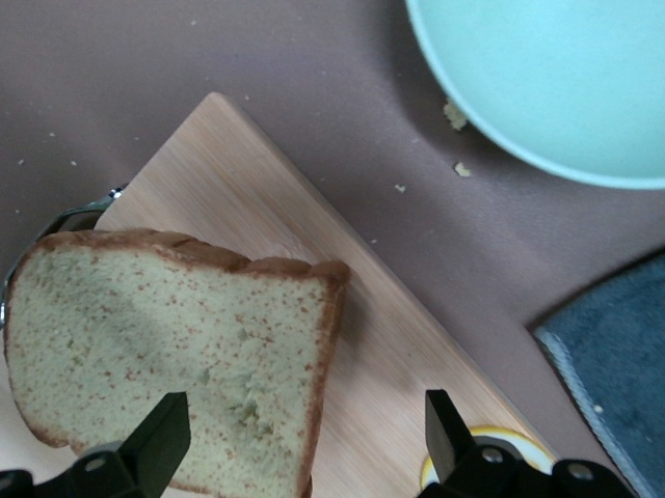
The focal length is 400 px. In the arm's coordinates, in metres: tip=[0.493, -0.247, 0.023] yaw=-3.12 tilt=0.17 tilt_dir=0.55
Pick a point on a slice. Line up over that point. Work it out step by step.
Slice: pixel (123, 319)
Spot straight below the gripper: (308, 396)
Gap right in the image ≈ -0.078 m
Gap up in the image ≈ 0.031 m
Image right, in the arm's axes = (cos(yaw), sin(yaw)) = (cos(-3.12), sin(-3.12)) = (-1.000, -0.022)
Image up, in the arm's axes = (-sin(yaw), cos(yaw)) = (0.022, -1.000)
Move = gap right * image right + gap up * image up = -0.078 * (-1.000, -0.022) + 0.031 * (0.022, -1.000) = (0.079, -0.029) m
New position = tip + move = (0.493, -0.247) + (0.079, -0.029) = (0.572, -0.276) m
Distance to move = sqrt(0.079^2 + (-0.029)^2) = 0.084 m
Lined up before moving (within 0.02 m)? 0.084 >= 0.02, so no
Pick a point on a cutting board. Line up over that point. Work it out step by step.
Cutting board: pixel (220, 184)
Spot straight below the gripper: (308, 396)
Gap right in the image ≈ -0.039 m
Gap up in the image ≈ 0.085 m
Image right, in the arm's axes = (cos(yaw), sin(yaw)) = (cos(-3.12), sin(-3.12)) = (-1.000, -0.022)
Image up, in the arm's axes = (-sin(yaw), cos(yaw)) = (0.022, -1.000)
Move = gap right * image right + gap up * image up = -0.039 * (-1.000, -0.022) + 0.085 * (0.022, -1.000) = (0.041, -0.084) m
New position = tip + move = (0.493, -0.247) + (0.041, -0.084) = (0.534, -0.331) m
Distance to move = sqrt(0.041^2 + (-0.084)^2) = 0.093 m
Lined up before moving (within 0.02 m)? 0.093 >= 0.02, so no
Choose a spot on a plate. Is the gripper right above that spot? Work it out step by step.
Plate: pixel (557, 80)
Spot straight below the gripper: (308, 396)
Gap right in the image ≈ 0.091 m
Gap up in the image ≈ 0.121 m
Image right, in the arm's axes = (cos(yaw), sin(yaw)) = (cos(-3.12), sin(-3.12)) = (-1.000, -0.022)
Image up, in the arm's axes = (-sin(yaw), cos(yaw)) = (0.022, -1.000)
Move = gap right * image right + gap up * image up = 0.091 * (-1.000, -0.022) + 0.121 * (0.022, -1.000) = (-0.088, -0.123) m
New position = tip + move = (0.493, -0.247) + (-0.088, -0.123) = (0.405, -0.370) m
Distance to move = sqrt((-0.088)^2 + (-0.123)^2) = 0.151 m
Lined up (within 0.02 m)? 0.151 >= 0.02, so no
